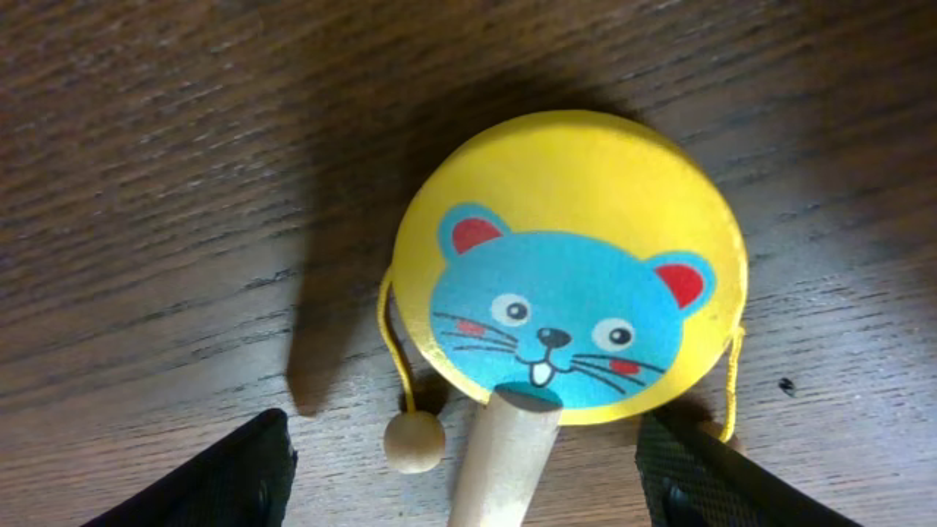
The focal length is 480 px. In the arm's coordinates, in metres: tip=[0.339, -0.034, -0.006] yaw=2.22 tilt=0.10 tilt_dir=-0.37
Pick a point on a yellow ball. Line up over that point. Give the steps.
Yellow ball: pixel (415, 436)
Spot straight below the gripper: (464, 432)
Offset right in the picture ≈ -0.009 m
Offset up in the picture ≈ 0.001 m
Picture right, in the arm's axes = (cos(yaw), sin(yaw)) = (cos(2.22), sin(2.22)) = (-0.605, 0.797)
Picture up, in the arm's axes = (-sin(yaw), cos(yaw)) = (-0.797, -0.605)
Move = offset right × picture right + offset up × picture up = -0.009 × (-0.605, 0.797) + 0.001 × (-0.797, -0.605) = (0.005, -0.008) m
Goal = tip + move = (0.339, -0.034) + (0.005, -0.008) = (0.344, -0.042) m
Length of the move = √(0.005² + (-0.008)²) = 0.009 m
Already lined up (within 0.02 m)? 0.009 < 0.02, so yes
